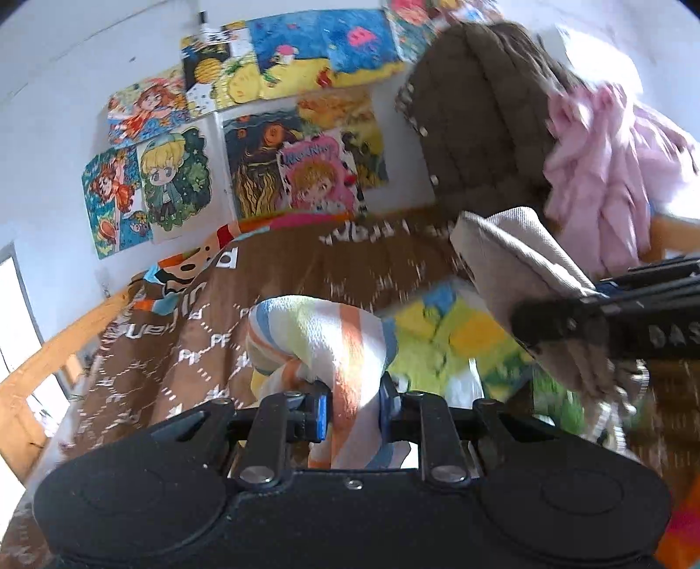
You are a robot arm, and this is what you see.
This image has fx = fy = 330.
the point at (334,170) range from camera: 102.0 centimeters
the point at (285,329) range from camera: 13.6 centimeters
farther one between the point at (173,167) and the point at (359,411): the point at (173,167)
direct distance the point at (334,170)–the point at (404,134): 28.8 centimeters
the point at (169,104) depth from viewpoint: 82.6 centimeters
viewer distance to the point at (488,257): 13.0 centimeters
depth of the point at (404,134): 104.0 centimeters
